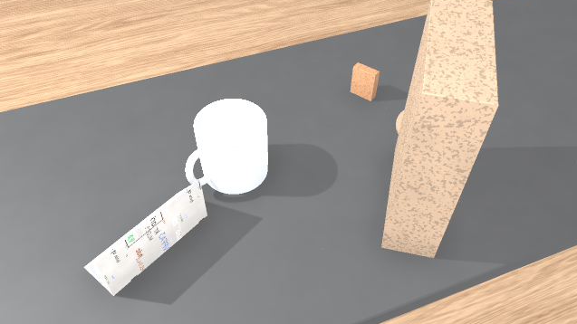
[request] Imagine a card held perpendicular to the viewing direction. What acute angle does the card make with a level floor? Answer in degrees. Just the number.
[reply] 42
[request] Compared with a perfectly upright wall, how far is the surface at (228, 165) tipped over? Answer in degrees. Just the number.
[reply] 0
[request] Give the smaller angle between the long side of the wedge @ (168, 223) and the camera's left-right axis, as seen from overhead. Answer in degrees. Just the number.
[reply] 50
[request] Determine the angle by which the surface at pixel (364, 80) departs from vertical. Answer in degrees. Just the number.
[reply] 0
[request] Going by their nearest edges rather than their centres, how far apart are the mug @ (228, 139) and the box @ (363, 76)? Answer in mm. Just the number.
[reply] 204
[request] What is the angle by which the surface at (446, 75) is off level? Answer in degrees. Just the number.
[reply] 0
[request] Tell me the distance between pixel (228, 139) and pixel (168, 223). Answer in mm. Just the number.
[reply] 183
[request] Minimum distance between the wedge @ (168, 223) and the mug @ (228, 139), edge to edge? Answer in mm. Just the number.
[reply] 7
